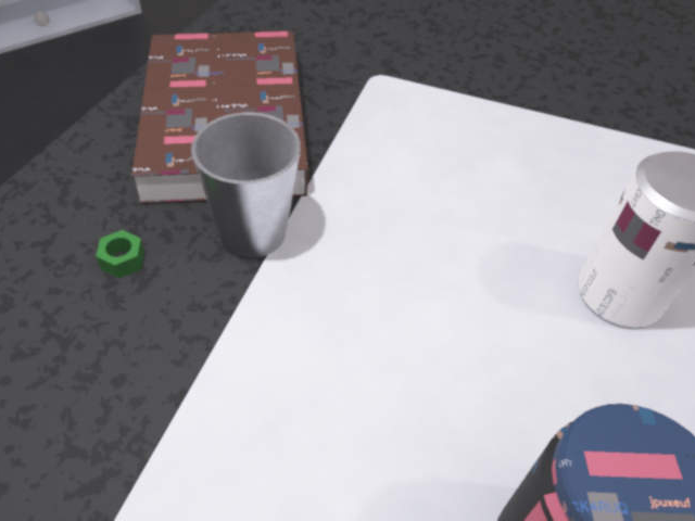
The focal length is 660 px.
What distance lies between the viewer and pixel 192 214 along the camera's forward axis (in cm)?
56.0

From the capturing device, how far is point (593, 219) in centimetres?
58.0

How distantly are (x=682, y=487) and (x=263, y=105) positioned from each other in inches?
17.85

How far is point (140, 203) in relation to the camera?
565 mm

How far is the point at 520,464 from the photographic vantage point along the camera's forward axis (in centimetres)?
43.2

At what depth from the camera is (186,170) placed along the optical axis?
0.54 metres

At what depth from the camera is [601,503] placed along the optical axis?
29.1 cm

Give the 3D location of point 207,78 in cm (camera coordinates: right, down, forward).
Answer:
(-13.6, -17.6, 62.9)

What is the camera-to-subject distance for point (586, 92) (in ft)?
2.31

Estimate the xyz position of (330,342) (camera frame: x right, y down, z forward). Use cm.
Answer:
(-1.3, 6.0, 48.2)

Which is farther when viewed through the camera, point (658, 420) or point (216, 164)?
point (216, 164)

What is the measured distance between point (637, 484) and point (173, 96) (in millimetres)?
497

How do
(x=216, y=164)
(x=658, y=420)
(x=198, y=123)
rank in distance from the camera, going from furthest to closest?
(x=198, y=123)
(x=216, y=164)
(x=658, y=420)

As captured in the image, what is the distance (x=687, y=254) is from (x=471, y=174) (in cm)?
21.4

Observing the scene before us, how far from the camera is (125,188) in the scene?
576 millimetres

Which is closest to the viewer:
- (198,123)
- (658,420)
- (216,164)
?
(658,420)

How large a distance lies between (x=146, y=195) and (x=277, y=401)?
226mm

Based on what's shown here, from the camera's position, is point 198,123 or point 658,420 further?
point 198,123

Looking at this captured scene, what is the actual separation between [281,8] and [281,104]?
23.9cm

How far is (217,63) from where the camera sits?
2.120 ft

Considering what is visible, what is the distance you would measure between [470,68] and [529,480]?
1.646ft

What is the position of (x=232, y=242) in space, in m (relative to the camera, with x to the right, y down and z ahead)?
(-0.091, -0.014, 0.515)
